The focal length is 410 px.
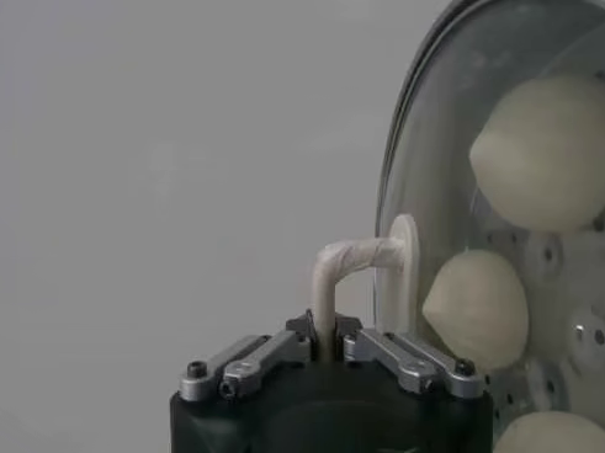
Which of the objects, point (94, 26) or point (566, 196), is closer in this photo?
point (566, 196)

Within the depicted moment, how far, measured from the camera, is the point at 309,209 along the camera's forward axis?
0.511m

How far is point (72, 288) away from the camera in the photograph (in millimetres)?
468

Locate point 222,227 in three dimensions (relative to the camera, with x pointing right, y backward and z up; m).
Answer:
(-0.099, -0.498, -0.001)

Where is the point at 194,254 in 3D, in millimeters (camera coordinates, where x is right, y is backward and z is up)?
(-131, -488, -34)

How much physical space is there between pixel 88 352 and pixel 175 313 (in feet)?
0.361

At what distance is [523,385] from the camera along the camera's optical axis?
240 millimetres

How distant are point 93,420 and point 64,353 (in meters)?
0.084

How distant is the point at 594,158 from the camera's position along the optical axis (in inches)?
6.72

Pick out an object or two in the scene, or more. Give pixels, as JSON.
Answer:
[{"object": "handle", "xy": [351, 261]}]

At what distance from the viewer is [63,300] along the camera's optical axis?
46.6 cm

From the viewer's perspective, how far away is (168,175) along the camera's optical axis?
0.494 meters

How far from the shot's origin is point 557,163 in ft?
0.548

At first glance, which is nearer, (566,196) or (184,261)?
(566,196)

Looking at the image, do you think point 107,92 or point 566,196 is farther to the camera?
point 107,92

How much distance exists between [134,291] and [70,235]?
0.326ft

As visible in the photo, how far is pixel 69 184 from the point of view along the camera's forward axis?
475mm

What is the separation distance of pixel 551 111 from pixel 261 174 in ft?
1.230
